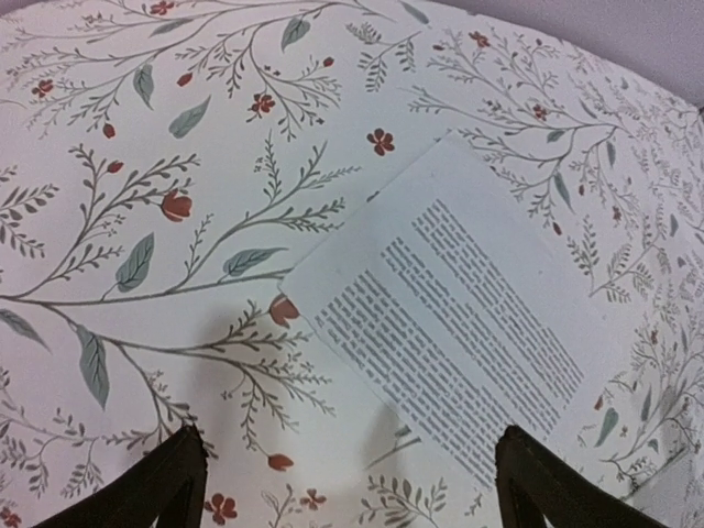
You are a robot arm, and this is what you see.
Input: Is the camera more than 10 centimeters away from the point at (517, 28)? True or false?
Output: True
